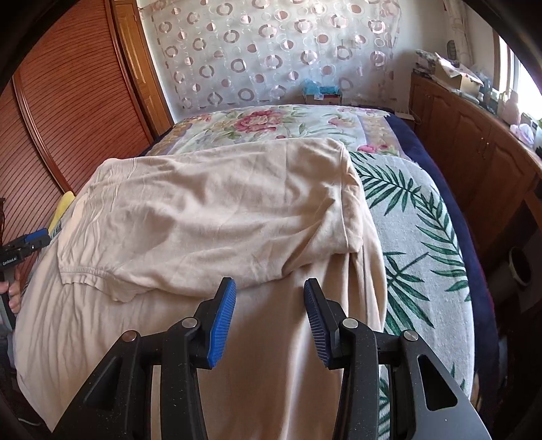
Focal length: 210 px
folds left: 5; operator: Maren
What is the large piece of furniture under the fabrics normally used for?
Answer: Sleeping or resting on
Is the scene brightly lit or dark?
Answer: Brightly lit
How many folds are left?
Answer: 5 folds
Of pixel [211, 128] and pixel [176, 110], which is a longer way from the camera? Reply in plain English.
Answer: Ranking pixel [211, 128] and pixel [176, 110] by depth, the farther comes out as pixel [176, 110].
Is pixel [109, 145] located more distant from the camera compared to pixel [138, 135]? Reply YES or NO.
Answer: NO.
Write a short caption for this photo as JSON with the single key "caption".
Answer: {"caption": "A beige cloth draped over a bed, with black gripper fingers in the foreground"}
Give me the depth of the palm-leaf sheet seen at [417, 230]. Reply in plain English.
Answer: The depth of the palm-leaf sheet seen at [417, 230] is 21.7 cm.
